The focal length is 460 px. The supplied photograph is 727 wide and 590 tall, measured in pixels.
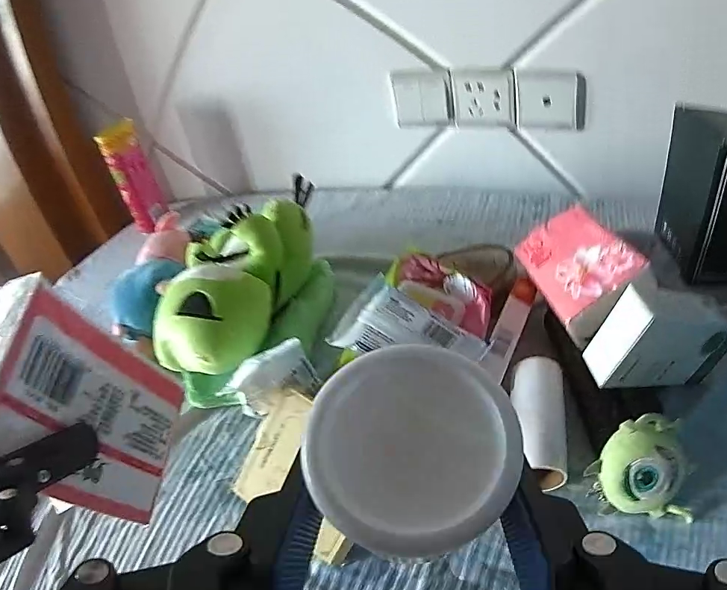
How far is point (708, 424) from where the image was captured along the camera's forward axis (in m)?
0.298

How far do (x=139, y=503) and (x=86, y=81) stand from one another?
86.1cm

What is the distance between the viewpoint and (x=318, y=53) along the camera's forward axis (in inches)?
23.20

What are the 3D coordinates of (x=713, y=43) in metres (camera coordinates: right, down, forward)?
(0.425, -0.337, 0.388)

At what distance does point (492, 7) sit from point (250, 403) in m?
0.525

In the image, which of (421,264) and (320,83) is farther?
(320,83)

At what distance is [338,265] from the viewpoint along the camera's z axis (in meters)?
0.557

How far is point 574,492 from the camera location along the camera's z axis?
295mm

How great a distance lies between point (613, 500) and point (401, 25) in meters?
0.581

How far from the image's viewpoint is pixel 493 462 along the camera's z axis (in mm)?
84

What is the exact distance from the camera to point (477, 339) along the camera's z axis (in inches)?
13.91

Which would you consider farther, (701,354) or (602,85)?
(602,85)

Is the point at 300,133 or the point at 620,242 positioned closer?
the point at 620,242

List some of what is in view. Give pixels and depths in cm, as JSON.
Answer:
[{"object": "white jar", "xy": [413, 446], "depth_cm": 8.8}]

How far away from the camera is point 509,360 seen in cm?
36.1

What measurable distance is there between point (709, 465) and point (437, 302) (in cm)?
27.3

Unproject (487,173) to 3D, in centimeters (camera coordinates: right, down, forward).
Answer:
(17.8, -18.1, 64.0)

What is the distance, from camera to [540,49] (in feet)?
1.620
